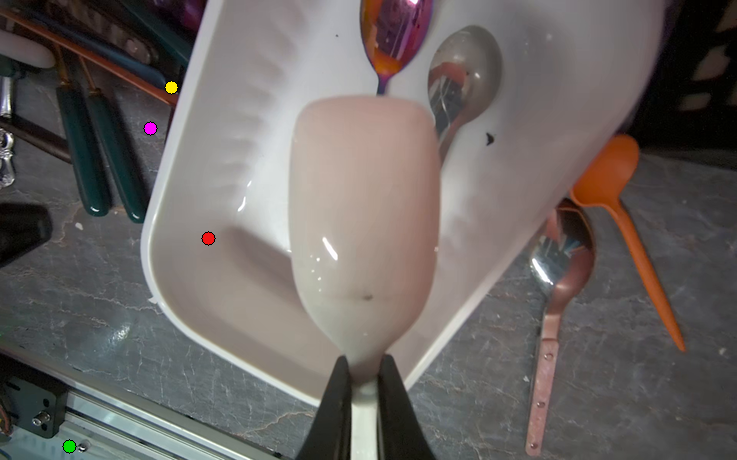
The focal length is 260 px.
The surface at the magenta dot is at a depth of 186 mm.
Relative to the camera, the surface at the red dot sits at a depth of 167 mm.
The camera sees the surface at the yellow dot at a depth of 164 mm.
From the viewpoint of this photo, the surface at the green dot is 284 mm away.
